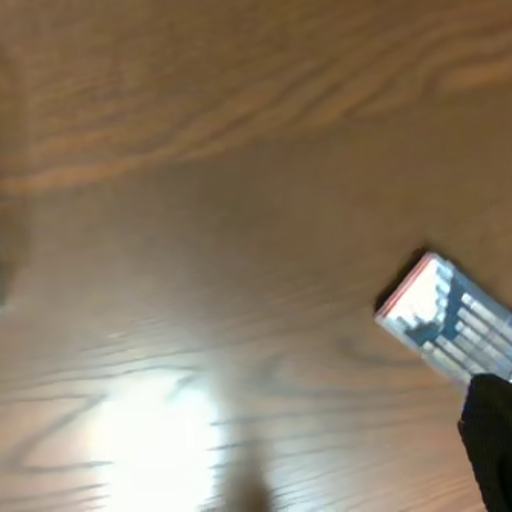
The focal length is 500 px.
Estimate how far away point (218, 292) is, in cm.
42.7
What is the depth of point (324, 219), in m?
0.420
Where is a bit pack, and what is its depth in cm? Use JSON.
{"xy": [459, 324], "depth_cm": 41.7}
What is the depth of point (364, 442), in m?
0.430
